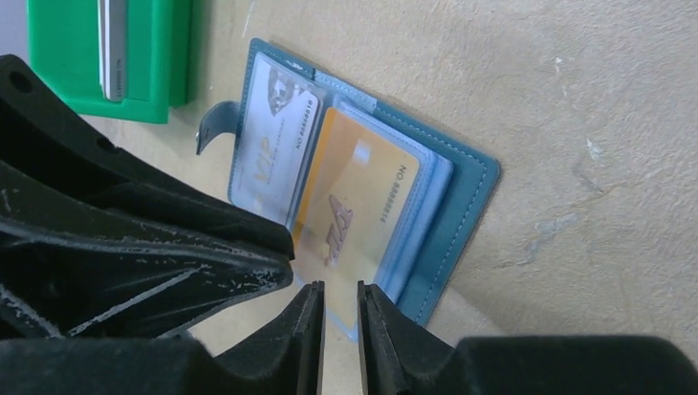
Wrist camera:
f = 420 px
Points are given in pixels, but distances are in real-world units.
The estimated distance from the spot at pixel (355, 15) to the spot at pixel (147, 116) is 0.175 m.
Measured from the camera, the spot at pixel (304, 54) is 0.210 m away.
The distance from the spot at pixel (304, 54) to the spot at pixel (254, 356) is 0.168 m.
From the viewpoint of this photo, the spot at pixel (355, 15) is 0.182 m away.
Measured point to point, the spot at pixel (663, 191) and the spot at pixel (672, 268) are 0.020 m apart.
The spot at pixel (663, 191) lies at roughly 0.107 m from the camera.
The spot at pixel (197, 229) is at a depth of 0.158 m.
